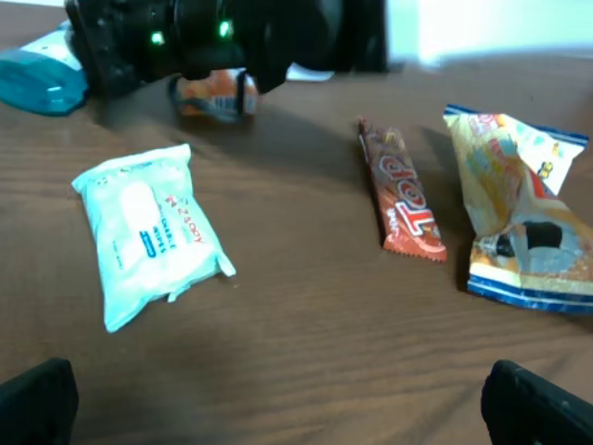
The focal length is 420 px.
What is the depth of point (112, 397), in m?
0.216
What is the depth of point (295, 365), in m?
0.250
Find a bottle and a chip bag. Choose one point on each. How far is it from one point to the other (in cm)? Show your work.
Bottle: at (33, 73), depth ≈ 34.0 cm
Chip bag: at (157, 241), depth ≈ 24.8 cm
Offset in the image plane ≈ 18.6 cm
Depth offset = 34.0 - 24.8 = 9.2 cm
Distance = sqrt(offset in the image plane^2 + depth offset^2) = sqrt(18.6^2 + 9.2^2) = 20.8 cm
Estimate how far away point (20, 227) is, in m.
0.276
